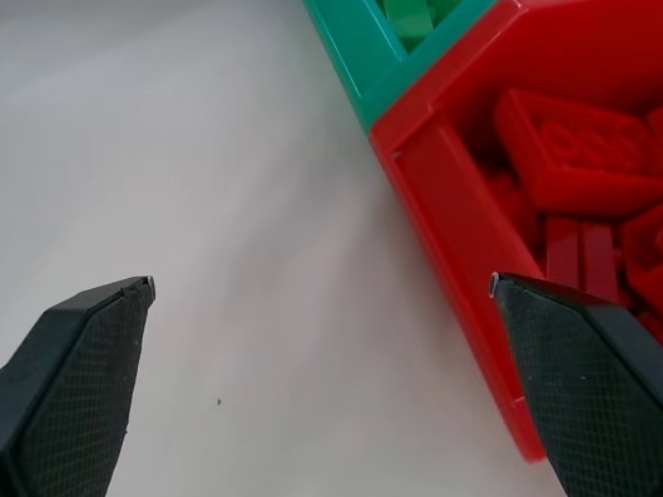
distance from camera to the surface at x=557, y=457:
3.2 inches
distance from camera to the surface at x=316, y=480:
6.3 inches
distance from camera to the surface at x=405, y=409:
6.8 inches
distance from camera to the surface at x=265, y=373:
6.8 inches
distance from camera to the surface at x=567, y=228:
6.5 inches
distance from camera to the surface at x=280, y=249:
7.7 inches
